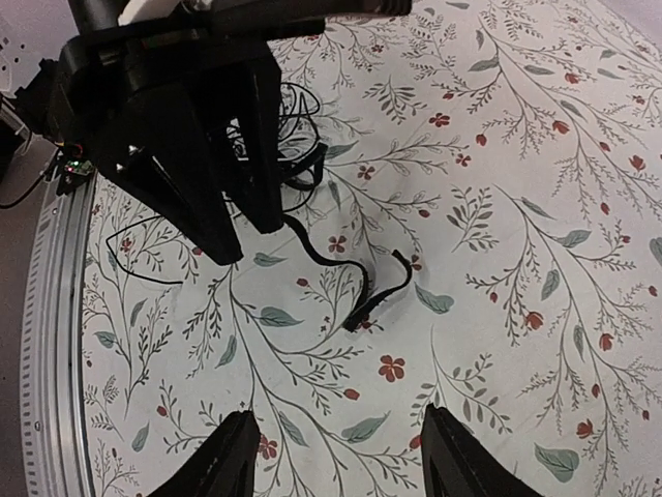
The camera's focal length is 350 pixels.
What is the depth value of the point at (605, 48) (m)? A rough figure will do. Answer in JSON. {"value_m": 0.26}
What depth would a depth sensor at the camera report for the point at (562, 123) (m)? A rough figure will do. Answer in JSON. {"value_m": 0.24}
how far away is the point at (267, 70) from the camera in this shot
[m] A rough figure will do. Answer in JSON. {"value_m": 0.14}
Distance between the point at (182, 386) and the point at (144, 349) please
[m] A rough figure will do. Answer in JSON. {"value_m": 0.05}
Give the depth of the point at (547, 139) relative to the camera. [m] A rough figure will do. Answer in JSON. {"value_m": 0.24}
